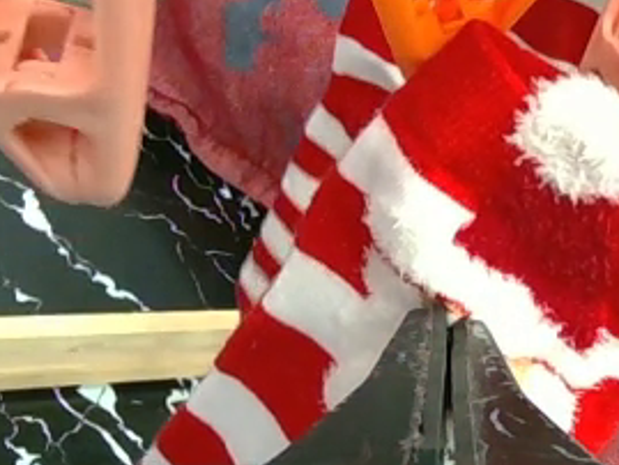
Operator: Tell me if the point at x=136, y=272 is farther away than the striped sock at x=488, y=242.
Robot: Yes.
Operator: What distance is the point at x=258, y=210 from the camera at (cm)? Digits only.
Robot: 56
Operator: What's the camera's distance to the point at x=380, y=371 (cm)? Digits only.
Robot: 11
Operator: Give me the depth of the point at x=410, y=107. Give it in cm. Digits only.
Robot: 14
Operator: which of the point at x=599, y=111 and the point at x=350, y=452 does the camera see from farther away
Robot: point at x=599, y=111
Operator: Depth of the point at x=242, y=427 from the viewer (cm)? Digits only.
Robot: 18
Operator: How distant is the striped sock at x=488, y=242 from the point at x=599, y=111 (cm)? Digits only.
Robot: 3
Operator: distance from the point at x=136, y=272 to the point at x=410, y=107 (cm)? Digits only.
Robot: 38
